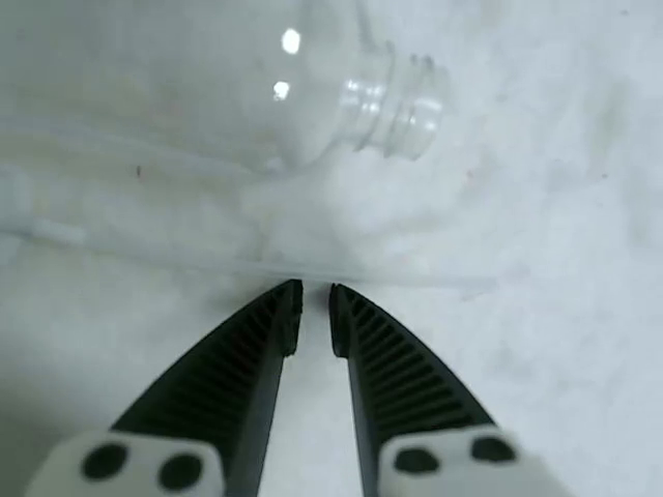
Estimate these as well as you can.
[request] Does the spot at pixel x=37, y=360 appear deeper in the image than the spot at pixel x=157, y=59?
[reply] yes
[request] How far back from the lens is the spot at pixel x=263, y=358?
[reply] Roughly 3.9 in from the viewpoint.
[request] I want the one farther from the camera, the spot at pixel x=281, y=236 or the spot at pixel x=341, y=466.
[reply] I think the spot at pixel x=341, y=466.
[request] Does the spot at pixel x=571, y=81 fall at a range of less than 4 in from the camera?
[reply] no
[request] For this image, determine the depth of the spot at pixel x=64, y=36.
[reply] Roughly 4.5 in from the viewpoint.
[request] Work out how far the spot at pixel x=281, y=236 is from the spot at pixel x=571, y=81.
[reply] Roughly 3.7 in in a straight line.
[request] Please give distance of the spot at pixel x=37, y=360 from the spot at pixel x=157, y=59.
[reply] They're about 3.7 in apart.
